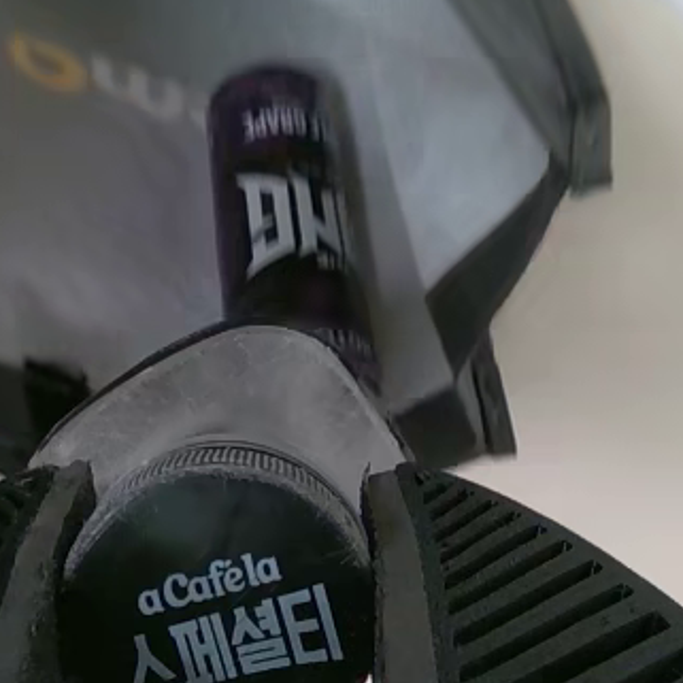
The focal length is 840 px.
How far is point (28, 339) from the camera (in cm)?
28.5
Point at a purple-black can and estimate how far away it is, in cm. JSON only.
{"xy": [284, 235], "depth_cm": 31.6}
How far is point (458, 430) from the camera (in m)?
0.293
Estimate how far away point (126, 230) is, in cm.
33.6
